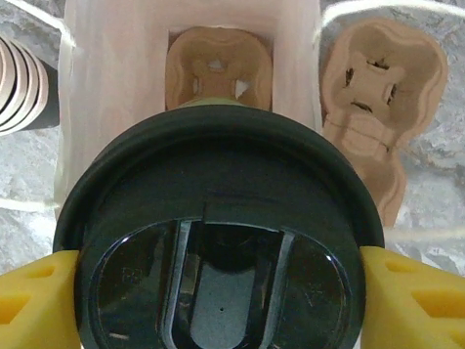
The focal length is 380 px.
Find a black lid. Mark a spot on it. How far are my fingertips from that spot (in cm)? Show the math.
Where the fingertips would meet: pixel (218, 272), depth ~ 9.3 cm
Black lid: pixel (218, 222), depth ~ 7.4 cm
Ahead = object depth - fingertip depth = 7.4 - 9.3 = -1.9 cm
Right of the fingertips ~ 0.0 cm
Down from the fingertips ~ -1.7 cm
Distance = sqrt(ahead**2 + right**2 + down**2) = sqrt((-1.9)**2 + 0.0**2 + (-1.7)**2) = 2.5 cm
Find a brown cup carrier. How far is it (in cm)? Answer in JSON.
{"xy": [385, 70], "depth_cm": 38.1}
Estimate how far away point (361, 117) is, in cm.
34.2
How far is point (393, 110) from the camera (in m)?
0.374
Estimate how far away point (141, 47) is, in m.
0.296
